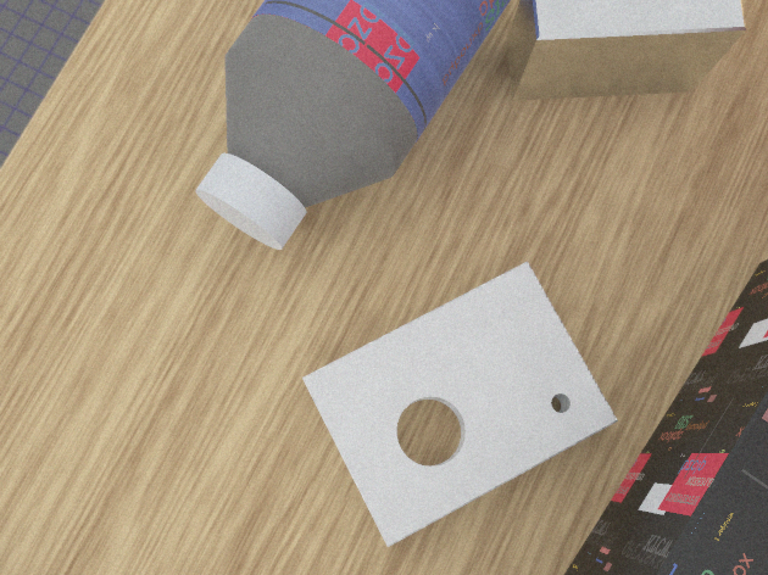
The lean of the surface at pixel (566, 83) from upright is 0°.
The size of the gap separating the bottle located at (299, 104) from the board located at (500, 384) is 4 cm.
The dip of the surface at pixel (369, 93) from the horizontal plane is 33°.
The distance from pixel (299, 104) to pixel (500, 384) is 10 cm.
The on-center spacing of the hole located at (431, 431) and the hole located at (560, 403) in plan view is 4 cm.
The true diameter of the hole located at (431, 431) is 2 cm.
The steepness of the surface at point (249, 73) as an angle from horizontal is 47°.
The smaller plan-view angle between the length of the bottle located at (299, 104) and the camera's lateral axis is 58°.
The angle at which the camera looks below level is 79°.
